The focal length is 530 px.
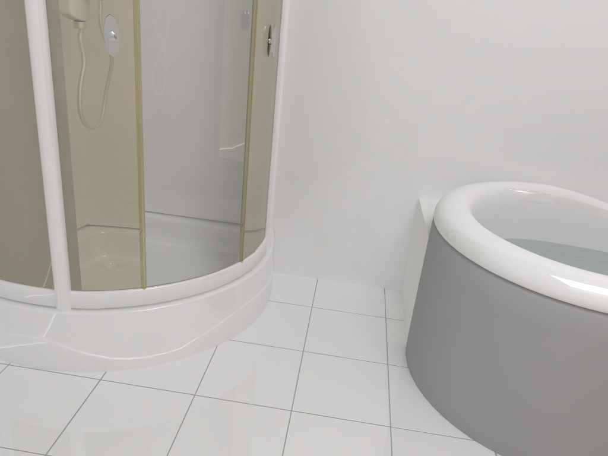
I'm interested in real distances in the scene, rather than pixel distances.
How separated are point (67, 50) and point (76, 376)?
107 cm

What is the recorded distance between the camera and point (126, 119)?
5.13 feet

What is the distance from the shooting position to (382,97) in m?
2.25

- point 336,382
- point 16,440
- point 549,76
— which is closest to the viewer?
point 16,440

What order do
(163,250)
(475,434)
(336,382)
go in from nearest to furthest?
(475,434) → (336,382) → (163,250)

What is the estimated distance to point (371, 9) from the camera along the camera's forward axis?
212cm

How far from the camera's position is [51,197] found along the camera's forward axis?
1589 millimetres

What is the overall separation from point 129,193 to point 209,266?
2.64 feet

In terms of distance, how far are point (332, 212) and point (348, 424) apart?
1037 millimetres

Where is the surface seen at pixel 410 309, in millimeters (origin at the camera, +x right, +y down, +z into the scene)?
(444, 337, 2192)

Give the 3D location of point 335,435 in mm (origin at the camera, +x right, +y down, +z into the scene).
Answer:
(102, 663, 1683)

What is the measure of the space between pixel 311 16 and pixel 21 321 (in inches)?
62.3

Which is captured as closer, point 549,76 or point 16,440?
point 16,440

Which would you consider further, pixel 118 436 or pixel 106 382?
pixel 106 382

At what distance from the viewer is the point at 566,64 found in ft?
6.94

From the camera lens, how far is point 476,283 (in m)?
1.60

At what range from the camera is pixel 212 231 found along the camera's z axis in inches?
99.3

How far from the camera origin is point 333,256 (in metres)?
2.57

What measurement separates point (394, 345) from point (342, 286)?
19.4 inches

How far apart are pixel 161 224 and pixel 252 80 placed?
104cm

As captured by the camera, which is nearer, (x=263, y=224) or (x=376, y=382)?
(x=376, y=382)

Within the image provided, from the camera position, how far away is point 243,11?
217 centimetres

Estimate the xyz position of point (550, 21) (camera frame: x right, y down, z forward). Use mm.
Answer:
(966, -808, 2062)
